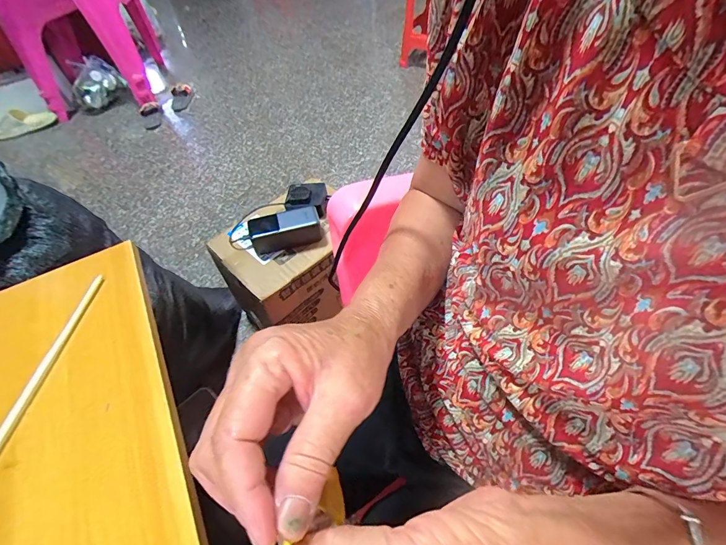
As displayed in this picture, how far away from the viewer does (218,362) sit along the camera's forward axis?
2.769ft

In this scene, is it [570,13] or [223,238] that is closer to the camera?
[570,13]

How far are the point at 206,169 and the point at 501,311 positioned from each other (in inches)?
54.90

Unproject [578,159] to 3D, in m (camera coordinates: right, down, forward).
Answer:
(0.102, -0.054, 0.175)

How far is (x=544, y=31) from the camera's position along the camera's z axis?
0.17 m

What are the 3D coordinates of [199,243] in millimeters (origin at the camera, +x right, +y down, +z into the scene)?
(-509, -90, 1149)

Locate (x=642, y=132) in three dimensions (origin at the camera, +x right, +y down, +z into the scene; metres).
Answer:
(0.113, -0.057, 0.149)

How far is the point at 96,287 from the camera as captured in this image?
356 mm

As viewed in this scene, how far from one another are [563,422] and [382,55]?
2.02 m

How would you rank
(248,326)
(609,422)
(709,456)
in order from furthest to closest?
1. (248,326)
2. (609,422)
3. (709,456)

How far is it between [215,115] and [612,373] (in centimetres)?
183.4

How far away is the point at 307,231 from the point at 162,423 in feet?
1.53

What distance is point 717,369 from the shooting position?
0.479ft

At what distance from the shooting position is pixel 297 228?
0.69 meters

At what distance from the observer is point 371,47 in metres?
1.93

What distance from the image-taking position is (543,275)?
0.664 ft

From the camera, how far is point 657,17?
0.13 metres

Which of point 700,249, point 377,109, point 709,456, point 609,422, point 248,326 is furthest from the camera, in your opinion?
point 377,109

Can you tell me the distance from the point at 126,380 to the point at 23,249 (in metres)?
0.28

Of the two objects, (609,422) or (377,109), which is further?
(377,109)

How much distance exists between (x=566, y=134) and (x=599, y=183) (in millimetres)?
28

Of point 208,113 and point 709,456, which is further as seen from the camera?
point 208,113

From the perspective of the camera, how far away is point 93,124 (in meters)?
1.76
